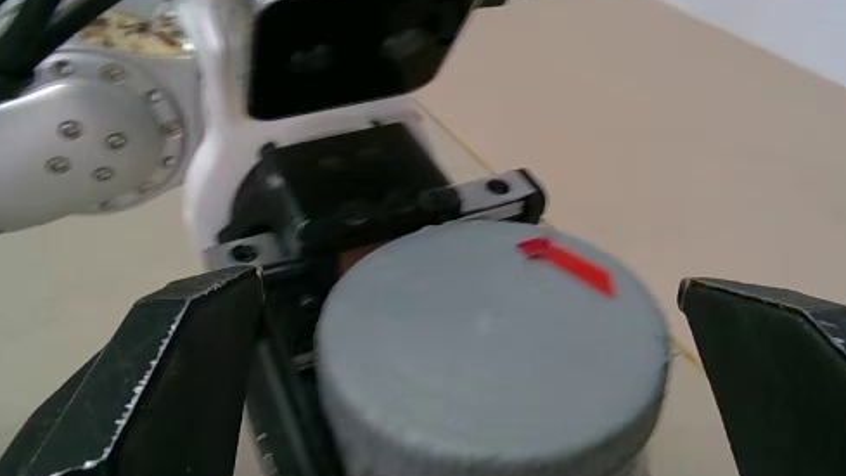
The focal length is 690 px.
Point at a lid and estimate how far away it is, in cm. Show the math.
Pixel: (492, 381)
Endpoints: (319, 364), (665, 364)
Size in pixels = 665 - 319 = 346 px
Physical size: about 4.8 cm
Depth = focal length * physical size / size in pixels = 690 * 4.8 / 346 = 9.6 cm
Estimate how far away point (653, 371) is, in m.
0.093
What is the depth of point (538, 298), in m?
0.101
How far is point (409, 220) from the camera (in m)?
0.141
